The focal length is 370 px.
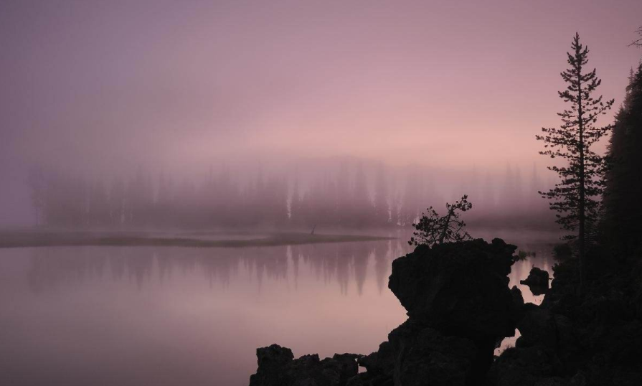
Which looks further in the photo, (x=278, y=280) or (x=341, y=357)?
(x=278, y=280)

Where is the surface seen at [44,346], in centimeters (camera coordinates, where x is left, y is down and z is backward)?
(1942, 1074, -2620)

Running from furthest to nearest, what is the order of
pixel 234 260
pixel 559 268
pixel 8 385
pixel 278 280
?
pixel 234 260
pixel 278 280
pixel 559 268
pixel 8 385

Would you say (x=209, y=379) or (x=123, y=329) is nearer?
(x=209, y=379)

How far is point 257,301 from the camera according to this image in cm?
3925

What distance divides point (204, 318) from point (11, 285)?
34.2 m

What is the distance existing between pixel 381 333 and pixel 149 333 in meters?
18.0

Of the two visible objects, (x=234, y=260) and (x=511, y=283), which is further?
(x=234, y=260)

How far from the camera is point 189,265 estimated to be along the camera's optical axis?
6744cm

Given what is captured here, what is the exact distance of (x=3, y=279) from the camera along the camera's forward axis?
54.5 meters

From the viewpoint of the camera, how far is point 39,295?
4325cm

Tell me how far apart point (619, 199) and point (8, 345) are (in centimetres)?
4918

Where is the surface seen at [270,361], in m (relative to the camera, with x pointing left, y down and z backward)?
(2.30, 7.72, -17.14)

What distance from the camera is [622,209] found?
103ft

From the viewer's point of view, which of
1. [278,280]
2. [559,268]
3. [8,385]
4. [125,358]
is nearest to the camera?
[8,385]

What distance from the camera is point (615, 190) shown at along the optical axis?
31.8m

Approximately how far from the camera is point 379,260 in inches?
2953

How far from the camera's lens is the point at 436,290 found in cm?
1672

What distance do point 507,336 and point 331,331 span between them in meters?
14.2

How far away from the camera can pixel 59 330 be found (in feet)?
98.2

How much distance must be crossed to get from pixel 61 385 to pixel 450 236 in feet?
77.9

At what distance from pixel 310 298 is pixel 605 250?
26.7 m

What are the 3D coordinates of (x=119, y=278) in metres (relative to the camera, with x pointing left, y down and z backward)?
(29.67, 12.62, -55.00)
